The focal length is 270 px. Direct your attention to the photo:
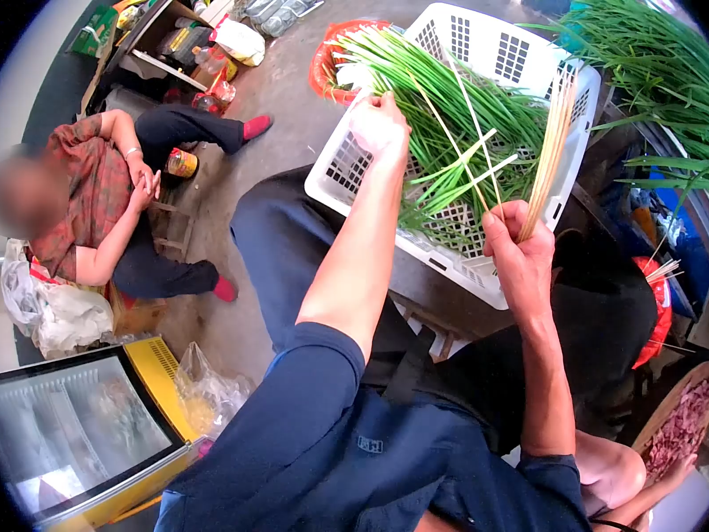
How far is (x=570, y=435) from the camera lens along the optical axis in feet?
0.702

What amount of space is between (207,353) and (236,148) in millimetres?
910

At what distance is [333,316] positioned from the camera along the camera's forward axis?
0.255m

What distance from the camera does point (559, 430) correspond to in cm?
21.4

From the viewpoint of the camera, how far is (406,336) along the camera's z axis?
42.3 centimetres

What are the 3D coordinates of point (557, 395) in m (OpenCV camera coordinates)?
(0.228, 0.145, 0.217)

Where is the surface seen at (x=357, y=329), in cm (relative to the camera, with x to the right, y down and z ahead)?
(0.3, 6.3, 26.3)

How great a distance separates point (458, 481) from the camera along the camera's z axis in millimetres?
183

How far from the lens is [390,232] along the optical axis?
32.0 centimetres

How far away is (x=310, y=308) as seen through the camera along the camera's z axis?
0.266m

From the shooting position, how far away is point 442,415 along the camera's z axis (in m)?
0.272

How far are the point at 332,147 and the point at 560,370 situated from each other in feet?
1.417

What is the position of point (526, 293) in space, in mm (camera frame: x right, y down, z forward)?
(162, 25, 219)

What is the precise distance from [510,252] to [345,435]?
22.1cm

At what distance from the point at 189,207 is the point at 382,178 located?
1.038 m

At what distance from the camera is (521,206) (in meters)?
0.228

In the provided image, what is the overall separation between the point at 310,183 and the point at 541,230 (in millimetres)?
321

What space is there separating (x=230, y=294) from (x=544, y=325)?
972 mm
